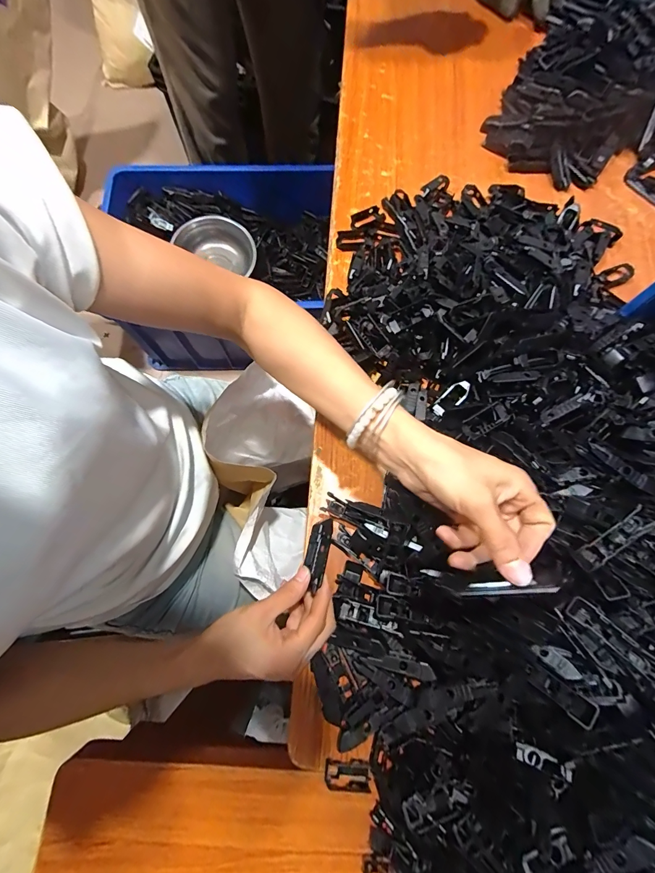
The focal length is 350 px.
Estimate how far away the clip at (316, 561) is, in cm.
32.8
